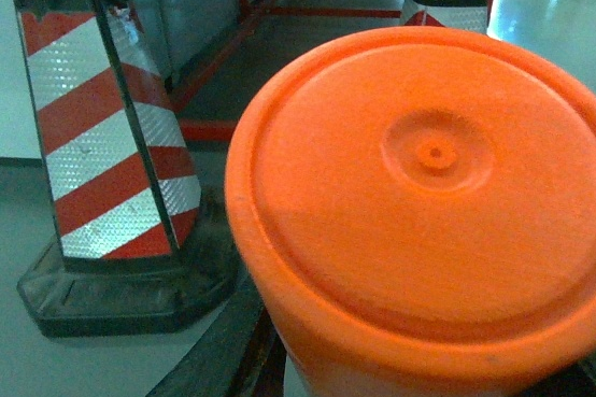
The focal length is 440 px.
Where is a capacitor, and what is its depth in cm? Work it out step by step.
Pixel: (436, 208)
Edge pixels: (354, 33), (530, 384)
Size in the image = √((530 − 354)² + (384 − 33)²) = 393 px
Actual size ≈ 6.0 cm
Depth = focal length × actual size / size in the image = 440 × 6.0 / 393 = 6.7 cm
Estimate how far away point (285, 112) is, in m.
0.062
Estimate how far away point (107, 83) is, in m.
0.606
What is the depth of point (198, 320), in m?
0.743
